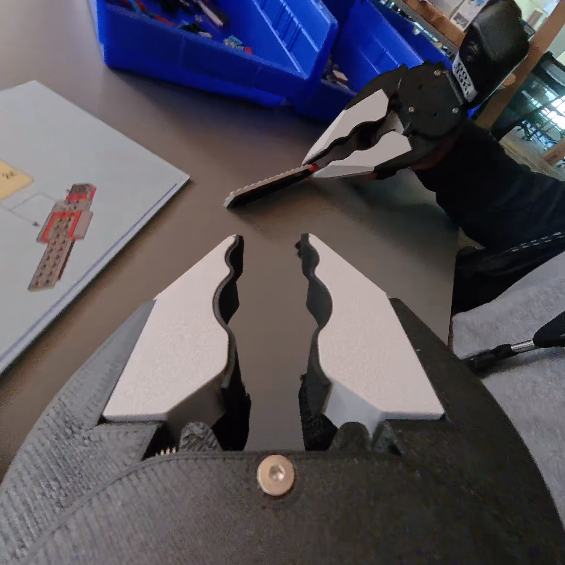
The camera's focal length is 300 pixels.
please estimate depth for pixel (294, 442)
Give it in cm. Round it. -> 17 cm
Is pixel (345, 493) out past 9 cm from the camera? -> Nope
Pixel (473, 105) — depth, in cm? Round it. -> 28 cm
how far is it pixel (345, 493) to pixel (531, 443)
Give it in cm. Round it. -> 23 cm
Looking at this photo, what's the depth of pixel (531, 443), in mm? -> 210 mm
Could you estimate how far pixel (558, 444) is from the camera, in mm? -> 200 mm
